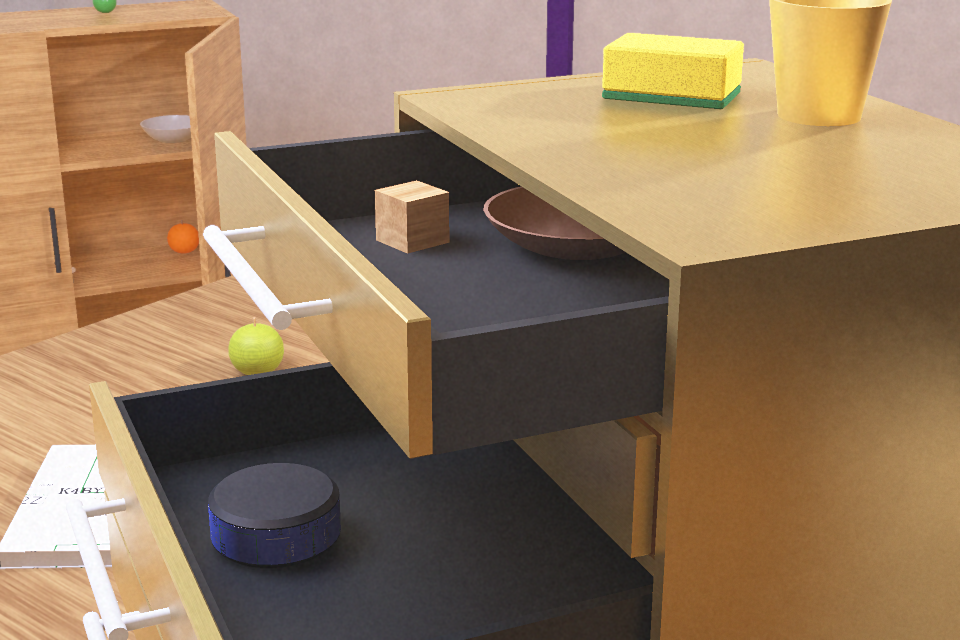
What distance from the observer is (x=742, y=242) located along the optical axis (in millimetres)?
731

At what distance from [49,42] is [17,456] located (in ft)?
5.911

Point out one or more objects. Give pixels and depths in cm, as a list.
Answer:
- can (274, 515): 90.7 cm
- cup (825, 57): 92.8 cm

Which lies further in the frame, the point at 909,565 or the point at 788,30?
the point at 788,30

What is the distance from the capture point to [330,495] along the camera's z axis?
3.055 ft

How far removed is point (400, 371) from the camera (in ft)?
2.240

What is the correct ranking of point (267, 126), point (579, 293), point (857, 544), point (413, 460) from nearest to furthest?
point (857, 544) → point (579, 293) → point (413, 460) → point (267, 126)

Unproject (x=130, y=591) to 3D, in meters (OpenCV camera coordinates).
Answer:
(-0.238, 0.185, 0.981)

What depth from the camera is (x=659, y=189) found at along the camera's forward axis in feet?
2.680

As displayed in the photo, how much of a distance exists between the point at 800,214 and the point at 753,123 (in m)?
0.199

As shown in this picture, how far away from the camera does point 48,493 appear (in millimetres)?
1346

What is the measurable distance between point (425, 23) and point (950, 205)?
3.438m

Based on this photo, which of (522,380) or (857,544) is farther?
(857,544)

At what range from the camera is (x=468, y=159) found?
105.6 centimetres

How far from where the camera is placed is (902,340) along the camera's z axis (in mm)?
770

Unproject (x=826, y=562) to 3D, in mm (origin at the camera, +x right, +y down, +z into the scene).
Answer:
(194, 136, 806)

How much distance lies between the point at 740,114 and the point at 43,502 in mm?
745

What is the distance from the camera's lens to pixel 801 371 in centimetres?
74.9
